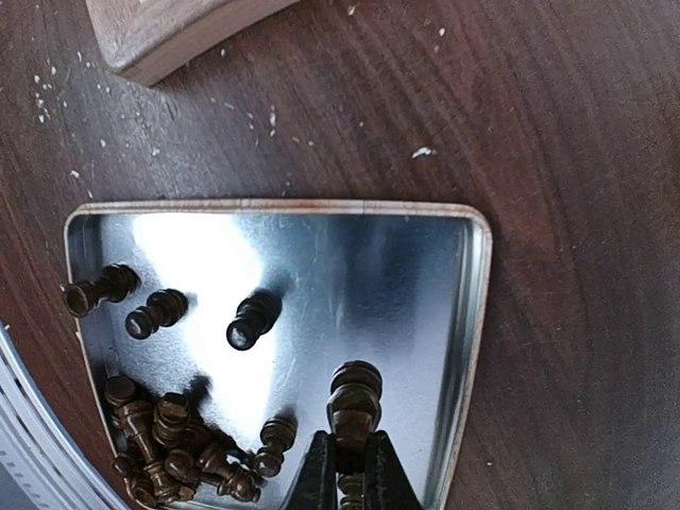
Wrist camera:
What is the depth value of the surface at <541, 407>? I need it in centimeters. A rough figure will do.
14

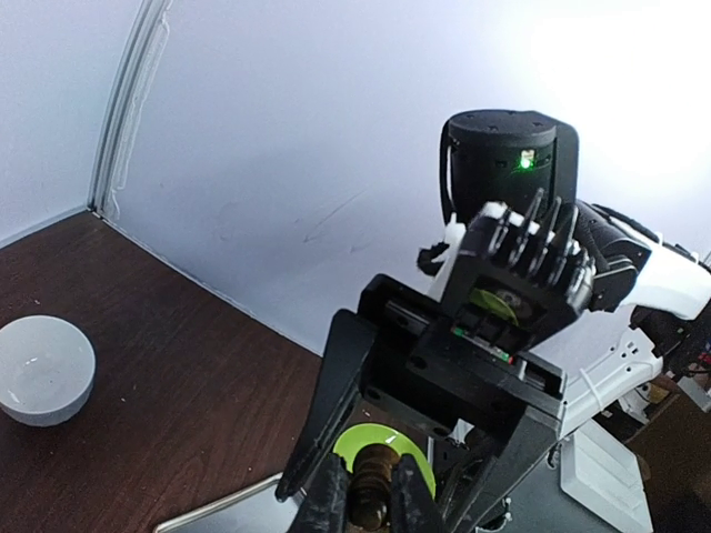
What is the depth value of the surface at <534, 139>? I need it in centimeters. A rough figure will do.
16

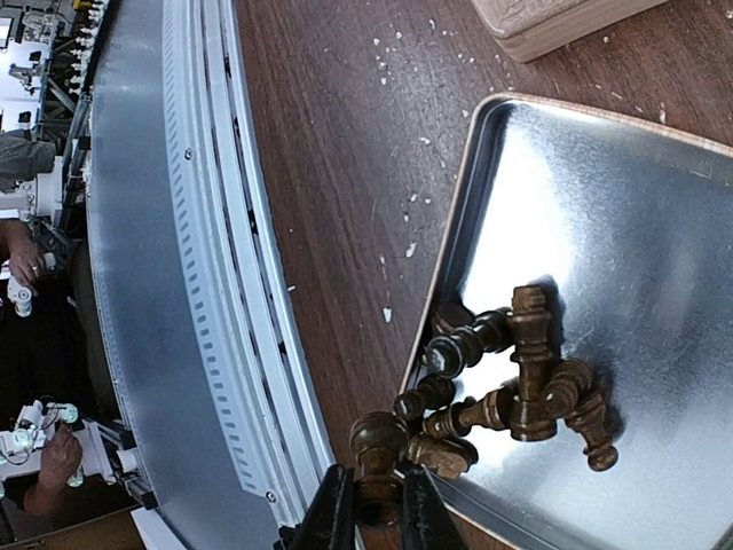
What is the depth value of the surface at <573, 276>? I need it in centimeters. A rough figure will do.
12

